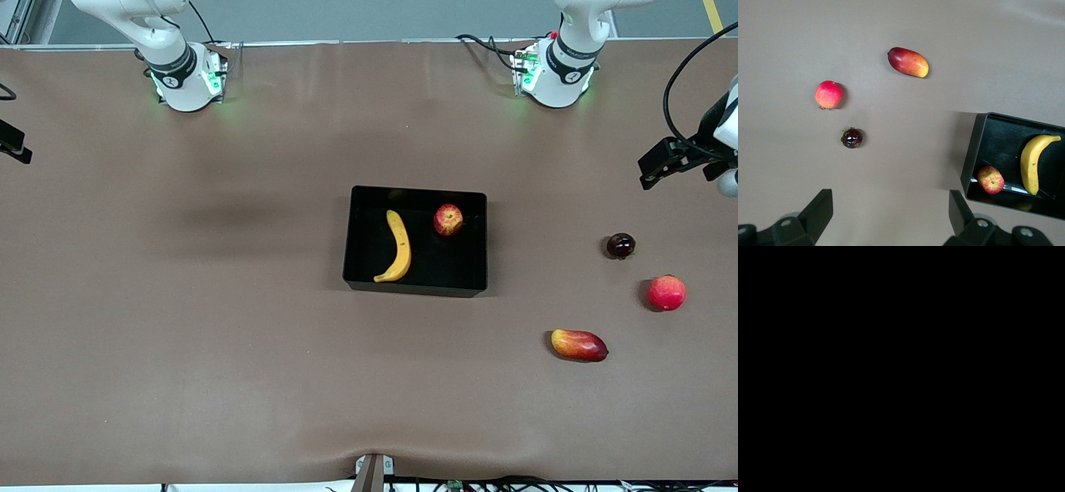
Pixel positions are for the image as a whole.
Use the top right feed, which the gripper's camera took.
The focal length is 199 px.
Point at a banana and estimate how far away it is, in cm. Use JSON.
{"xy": [1034, 163], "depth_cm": 56.0}
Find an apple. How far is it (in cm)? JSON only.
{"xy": [991, 179], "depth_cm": 55.0}
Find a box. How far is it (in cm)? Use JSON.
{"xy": [978, 148], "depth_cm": 51.7}
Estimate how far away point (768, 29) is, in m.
0.595
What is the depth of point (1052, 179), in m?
0.612
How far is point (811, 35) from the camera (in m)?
0.591
